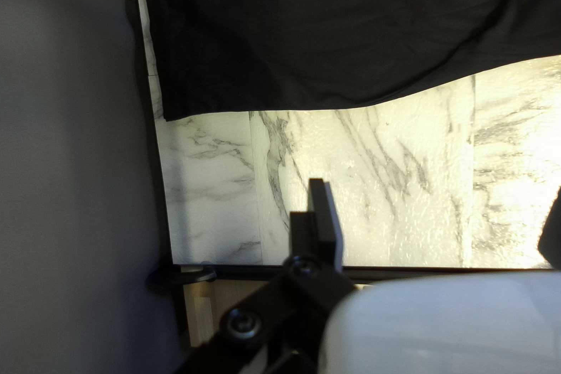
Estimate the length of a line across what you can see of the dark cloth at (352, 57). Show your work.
True size ~ 51.4 cm
Endpoints: (156, 57), (537, 57)
Size in the image = 537 - 156 = 381 px
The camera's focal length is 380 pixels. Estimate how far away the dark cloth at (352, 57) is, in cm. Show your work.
Distance = focal length * true size / size in the image = 380 * 51.4 / 381 = 51.3 cm
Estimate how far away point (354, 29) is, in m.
0.514
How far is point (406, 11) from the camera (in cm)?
49.5
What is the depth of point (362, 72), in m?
0.522
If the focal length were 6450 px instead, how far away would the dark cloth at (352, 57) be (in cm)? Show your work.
Distance = focal length * true size / size in the image = 6450 * 51.4 / 381 = 870.2 cm
